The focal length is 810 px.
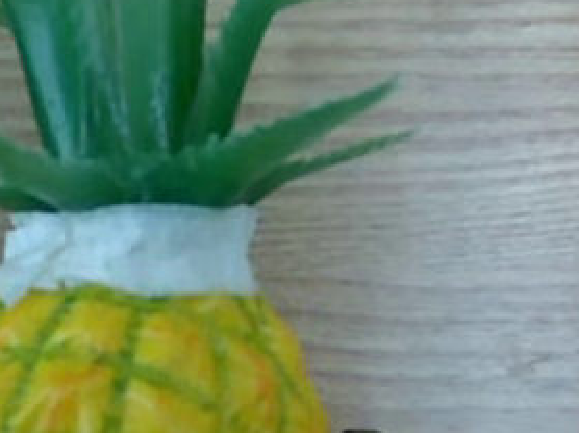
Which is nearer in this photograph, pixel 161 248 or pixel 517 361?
pixel 161 248

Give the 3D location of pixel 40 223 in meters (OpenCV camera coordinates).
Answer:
(-0.029, 0.001, 0.093)

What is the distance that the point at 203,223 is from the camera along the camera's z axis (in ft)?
0.32

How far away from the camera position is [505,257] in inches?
5.90

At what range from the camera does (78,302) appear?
91 millimetres

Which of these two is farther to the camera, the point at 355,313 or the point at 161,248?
the point at 355,313

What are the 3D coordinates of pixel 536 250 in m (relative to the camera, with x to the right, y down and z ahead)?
(0.044, 0.006, 0.151)

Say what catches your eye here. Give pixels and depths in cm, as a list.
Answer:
- tray [511, 261]: 15.0 cm

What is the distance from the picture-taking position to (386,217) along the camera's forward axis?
148mm

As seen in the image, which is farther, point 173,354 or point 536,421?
point 536,421

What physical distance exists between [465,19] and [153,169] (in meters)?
0.08

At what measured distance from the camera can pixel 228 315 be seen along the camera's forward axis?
9.5 cm

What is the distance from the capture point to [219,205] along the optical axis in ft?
0.33

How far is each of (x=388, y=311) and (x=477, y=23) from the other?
0.06 metres

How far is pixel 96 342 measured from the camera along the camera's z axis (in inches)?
3.53

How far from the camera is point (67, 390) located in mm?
87

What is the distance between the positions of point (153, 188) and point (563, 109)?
89 millimetres

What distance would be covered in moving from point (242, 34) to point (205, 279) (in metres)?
0.03
